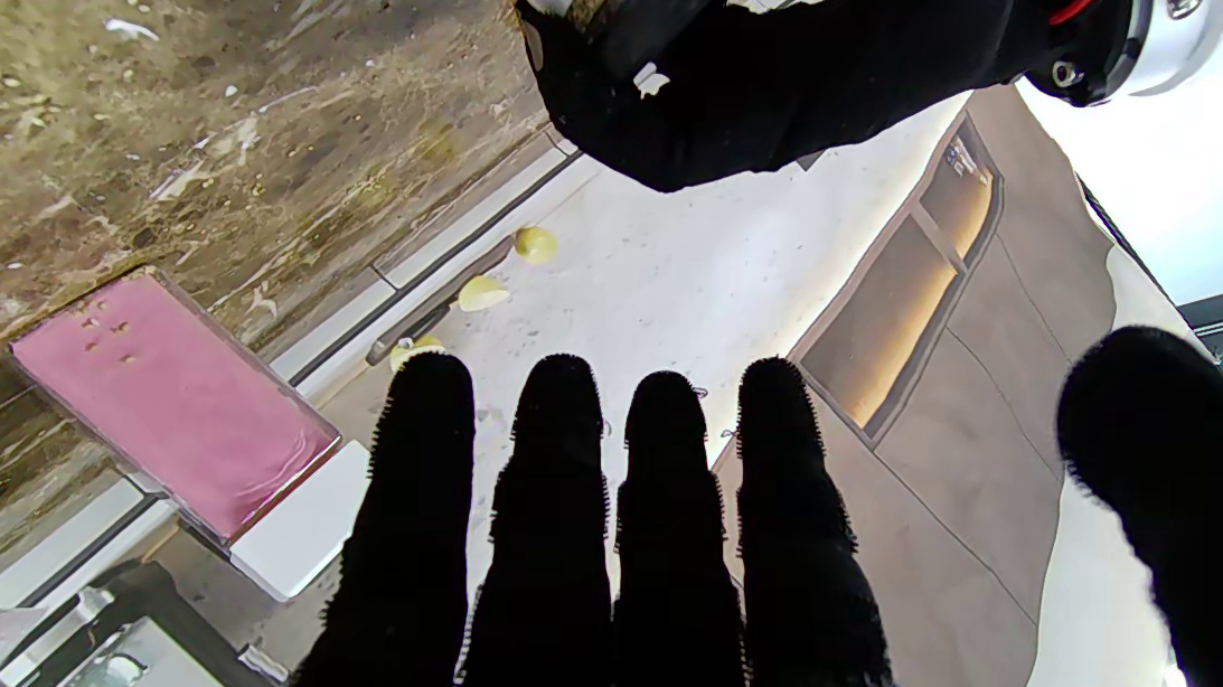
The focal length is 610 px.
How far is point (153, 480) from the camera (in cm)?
22.3
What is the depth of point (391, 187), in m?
0.388
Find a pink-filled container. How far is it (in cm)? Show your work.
Position in the image: (130, 355)
Edges: (72, 304), (284, 493)
Size in pixels = sqrt((284 - 72)^2 + (493 - 304)^2) = 284 px
True size: about 10.3 cm
Depth = focal length * true size / size in pixels = 610 * 10.3 / 284 = 22.1 cm
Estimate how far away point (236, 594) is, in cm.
44.2
